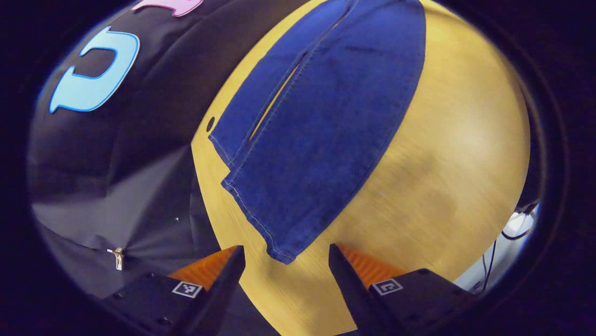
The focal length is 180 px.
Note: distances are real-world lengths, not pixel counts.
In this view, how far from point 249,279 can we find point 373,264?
213mm

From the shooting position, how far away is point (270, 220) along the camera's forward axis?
219mm

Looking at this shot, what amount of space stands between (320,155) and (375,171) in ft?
0.212

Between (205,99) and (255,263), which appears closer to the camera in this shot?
(255,263)

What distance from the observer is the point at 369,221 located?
0.488ft

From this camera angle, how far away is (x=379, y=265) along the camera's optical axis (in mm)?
98

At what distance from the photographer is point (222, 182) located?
1.007 feet

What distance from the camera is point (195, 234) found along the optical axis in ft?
1.563

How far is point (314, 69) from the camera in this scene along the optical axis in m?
0.230

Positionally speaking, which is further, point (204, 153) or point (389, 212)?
point (204, 153)

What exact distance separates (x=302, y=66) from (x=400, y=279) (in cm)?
32.3

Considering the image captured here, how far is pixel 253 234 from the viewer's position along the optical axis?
0.233 m

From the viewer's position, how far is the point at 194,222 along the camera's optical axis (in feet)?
1.636

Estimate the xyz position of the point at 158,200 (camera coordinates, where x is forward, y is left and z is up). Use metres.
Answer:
(0.432, 0.462, -0.124)

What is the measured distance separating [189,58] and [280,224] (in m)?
0.544

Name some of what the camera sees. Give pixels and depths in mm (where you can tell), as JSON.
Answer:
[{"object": "wooden table", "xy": [442, 150]}, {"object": "cuffs", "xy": [223, 144], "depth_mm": 345}]

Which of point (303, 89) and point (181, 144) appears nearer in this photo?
point (303, 89)

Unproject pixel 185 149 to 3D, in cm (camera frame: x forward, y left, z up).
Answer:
(52.9, 40.3, 7.7)
